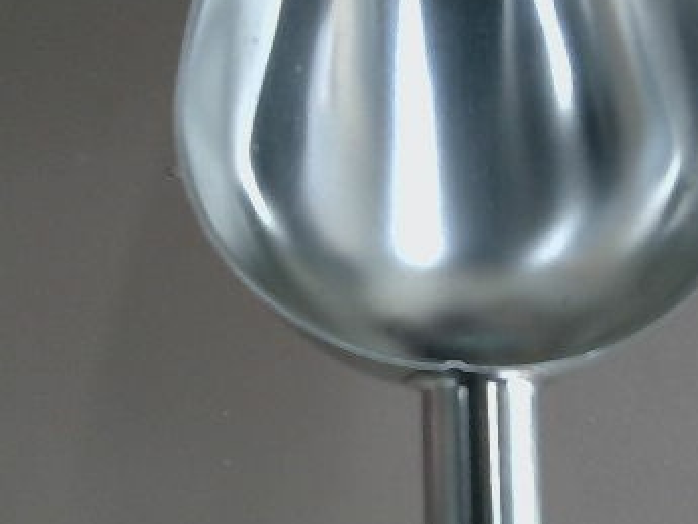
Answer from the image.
Work out how far the surface at (98, 249) is from the scoop at (468, 90). -> 252 mm
Quick check: how far is the surface at (660, 156) from the surface at (634, 369)? -> 242 mm
Quick one: depth of the scoop at (468, 90)? -> 142 mm
Estimate the distance from the camera to the surface at (692, 221). -> 145 mm
Tell me: the surface at (94, 348) or the surface at (211, 201), which is nearer the camera? -> the surface at (211, 201)
How much is the distance from the surface at (211, 201) to the surface at (94, 348)? -> 242 mm
